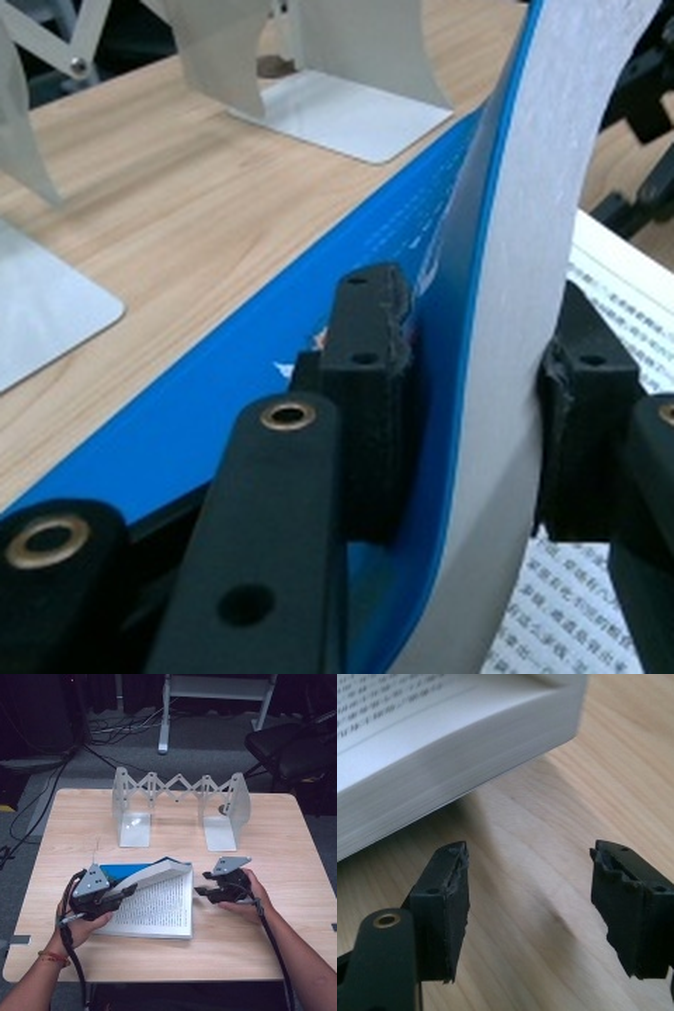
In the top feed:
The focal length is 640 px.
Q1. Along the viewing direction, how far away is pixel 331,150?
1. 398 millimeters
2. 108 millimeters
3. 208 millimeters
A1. 1. 398 millimeters

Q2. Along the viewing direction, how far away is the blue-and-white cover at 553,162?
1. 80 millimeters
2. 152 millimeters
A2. 1. 80 millimeters

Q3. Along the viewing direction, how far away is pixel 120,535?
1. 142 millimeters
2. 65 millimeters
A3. 2. 65 millimeters

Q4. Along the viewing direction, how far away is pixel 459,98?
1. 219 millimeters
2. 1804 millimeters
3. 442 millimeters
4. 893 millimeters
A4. 3. 442 millimeters

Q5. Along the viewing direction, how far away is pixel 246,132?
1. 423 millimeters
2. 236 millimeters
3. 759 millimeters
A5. 1. 423 millimeters

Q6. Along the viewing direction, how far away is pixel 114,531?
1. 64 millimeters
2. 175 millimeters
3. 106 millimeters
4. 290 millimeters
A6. 1. 64 millimeters

